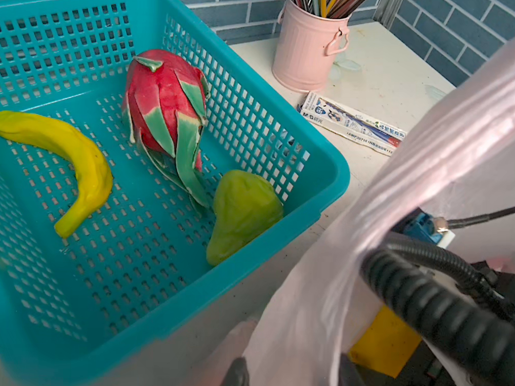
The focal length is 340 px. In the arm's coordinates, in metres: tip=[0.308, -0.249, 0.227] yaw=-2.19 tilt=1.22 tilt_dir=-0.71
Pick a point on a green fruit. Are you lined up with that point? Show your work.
Green fruit: at (247, 206)
Going straight down, the gripper lands at: (284, 371)
Error right in the picture: about 0.004 m
Error up in the picture: about 0.156 m
Picture right, in the arm's axes = (cos(yaw), sin(yaw)) = (cos(-2.19), sin(-2.19)) = (-0.580, -0.814)
Picture up, in the arm's axes = (-sin(yaw), cos(yaw)) = (0.814, -0.580)
Move = error right * picture right + error up * picture up = 0.004 * (-0.580, -0.814) + 0.156 * (0.814, -0.580) = (0.125, -0.094) m
Goal = tip + move = (0.308, -0.249) + (0.125, -0.094) = (0.433, -0.343) m
Length of the move = sqrt(0.125^2 + (-0.094)^2) = 0.156 m
Lined up (within 0.02 m)? 0.156 >= 0.02, so no
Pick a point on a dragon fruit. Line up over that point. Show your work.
Dragon fruit: at (165, 95)
Going straight down, the gripper lands at: (284, 371)
Error right in the picture: about -0.088 m
Error up in the picture: about 0.254 m
Picture right, in the arm's axes = (cos(yaw), sin(yaw)) = (cos(-2.19), sin(-2.19)) = (-0.580, -0.814)
Picture up, in the arm's axes = (-sin(yaw), cos(yaw)) = (0.814, -0.580)
Move = error right * picture right + error up * picture up = -0.088 * (-0.580, -0.814) + 0.254 * (0.814, -0.580) = (0.258, -0.076) m
Goal = tip + move = (0.308, -0.249) + (0.258, -0.076) = (0.566, -0.325) m
Length of the move = sqrt(0.258^2 + (-0.076)^2) = 0.269 m
Lined up before moving (within 0.02 m)? 0.269 >= 0.02, so no
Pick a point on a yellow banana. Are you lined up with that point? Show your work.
Yellow banana: at (32, 129)
Going straight down, the gripper lands at: (284, 371)
Error right in the picture: about -0.209 m
Error up in the picture: about 0.235 m
Picture right, in the arm's axes = (cos(yaw), sin(yaw)) = (cos(-2.19), sin(-2.19)) = (-0.580, -0.814)
Picture up, in the arm's axes = (-sin(yaw), cos(yaw)) = (0.814, -0.580)
Move = error right * picture right + error up * picture up = -0.209 * (-0.580, -0.814) + 0.235 * (0.814, -0.580) = (0.313, 0.034) m
Goal = tip + move = (0.308, -0.249) + (0.313, 0.034) = (0.621, -0.215) m
Length of the move = sqrt(0.313^2 + 0.034^2) = 0.315 m
Lined up (within 0.02 m)? 0.315 >= 0.02, so no
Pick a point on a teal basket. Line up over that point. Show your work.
Teal basket: at (80, 298)
Going straight down, the gripper lands at: (284, 371)
Error right in the picture: about -0.120 m
Error up in the picture: about 0.096 m
Picture right, in the arm's axes = (cos(yaw), sin(yaw)) = (cos(-2.19), sin(-2.19)) = (-0.580, -0.814)
Picture up, in the arm's axes = (-sin(yaw), cos(yaw)) = (0.814, -0.580)
Move = error right * picture right + error up * picture up = -0.120 * (-0.580, -0.814) + 0.096 * (0.814, -0.580) = (0.148, 0.042) m
Goal = tip + move = (0.308, -0.249) + (0.148, 0.042) = (0.456, -0.207) m
Length of the move = sqrt(0.148^2 + 0.042^2) = 0.154 m
Lined up before moving (within 0.02 m)? 0.154 >= 0.02, so no
